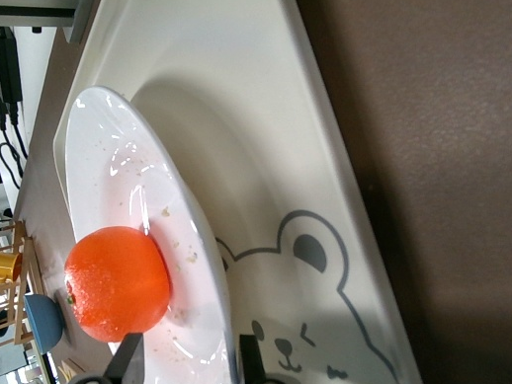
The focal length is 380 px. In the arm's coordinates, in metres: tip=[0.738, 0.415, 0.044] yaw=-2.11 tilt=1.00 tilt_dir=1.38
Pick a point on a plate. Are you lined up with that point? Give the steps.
Plate: at (126, 182)
Where the gripper would land, going straight down: (266, 319)
Offset right in the picture ≈ -0.119 m
Offset up in the picture ≈ 0.043 m
Picture right, in the arm's axes = (cos(yaw), sin(yaw)) = (cos(-2.11), sin(-2.11)) = (-0.513, -0.858)
Picture up, in the arm's axes = (-sin(yaw), cos(yaw)) = (0.858, -0.513)
Move = offset right * picture right + offset up * picture up = -0.119 * (-0.513, -0.858) + 0.043 * (0.858, -0.513) = (0.098, 0.080) m
Goal = tip + move = (0.738, 0.415) + (0.098, 0.080) = (0.836, 0.495) m
Length of the move = sqrt(0.098^2 + 0.080^2) = 0.127 m
Lined up (within 0.02 m)? 0.127 >= 0.02, so no
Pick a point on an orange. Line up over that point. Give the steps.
Orange: at (117, 275)
Where the gripper would land, going straight down: (266, 319)
Offset right in the picture ≈ -0.079 m
Offset up in the picture ≈ 0.002 m
Picture right, in the arm's axes = (cos(yaw), sin(yaw)) = (cos(-2.11), sin(-2.11)) = (-0.513, -0.858)
Picture up, in the arm's axes = (-sin(yaw), cos(yaw)) = (0.858, -0.513)
Move = offset right * picture right + offset up * picture up = -0.079 * (-0.513, -0.858) + 0.002 * (0.858, -0.513) = (0.042, 0.067) m
Goal = tip + move = (0.738, 0.415) + (0.042, 0.067) = (0.780, 0.482) m
Length of the move = sqrt(0.042^2 + 0.067^2) = 0.079 m
Lined up before the move (within 0.02 m)? 0.079 >= 0.02, so no
